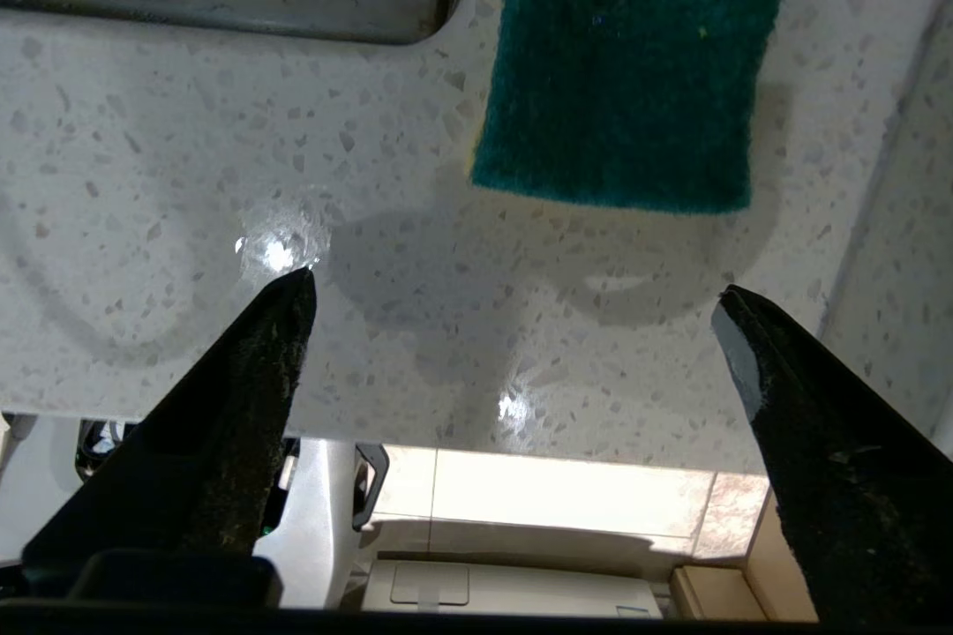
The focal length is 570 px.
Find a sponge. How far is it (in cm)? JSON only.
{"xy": [622, 107], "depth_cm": 11.8}
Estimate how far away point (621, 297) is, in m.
0.145
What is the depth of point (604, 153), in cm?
12.1
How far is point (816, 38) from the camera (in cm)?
12.2
